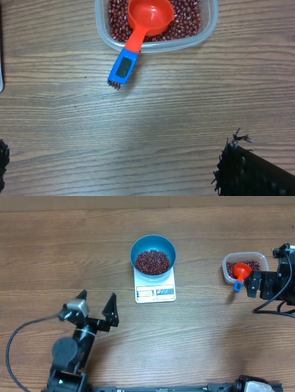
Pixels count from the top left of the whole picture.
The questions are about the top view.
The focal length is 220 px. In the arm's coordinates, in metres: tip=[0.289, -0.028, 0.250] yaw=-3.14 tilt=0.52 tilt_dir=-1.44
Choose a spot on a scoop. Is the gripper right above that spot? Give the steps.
Scoop: pixel (150, 13)
Where the gripper would land: (128, 108)
Error right in the picture ≈ 0.032 m
Error up in the picture ≈ 0.145 m
Picture right, in the arm's axes = (cos(yaw), sin(yaw)) = (cos(-3.14), sin(-3.14)) = (-1.000, -0.002)
Picture up, in the arm's axes = (-sin(yaw), cos(yaw)) = (0.002, -1.000)
Move = error right × picture right + error up × picture up = 0.032 × (-1.000, -0.002) + 0.145 × (0.002, -1.000) = (-0.032, -0.145) m
Goal = tip + move = (0.289, -0.028) + (-0.032, -0.145) = (0.257, -0.173) m
Length of the move = √((-0.032)² + (-0.145)²) = 0.148 m
Lined up (within 0.02 m)? 0.148 ≥ 0.02, so no
